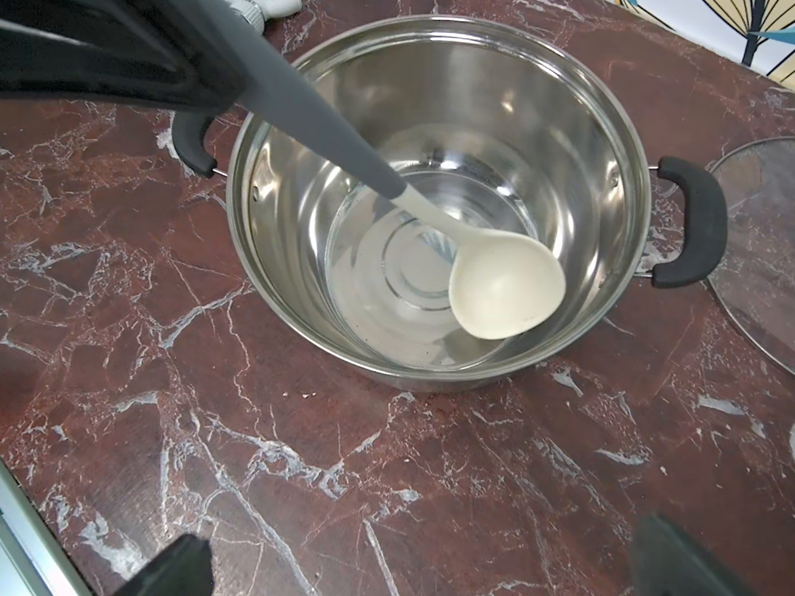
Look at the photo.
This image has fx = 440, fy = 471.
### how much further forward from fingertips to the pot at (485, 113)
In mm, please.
319mm

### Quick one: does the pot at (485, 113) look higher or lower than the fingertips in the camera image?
higher

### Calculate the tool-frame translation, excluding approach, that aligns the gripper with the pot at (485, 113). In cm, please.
right 5.0cm, up 4.4cm

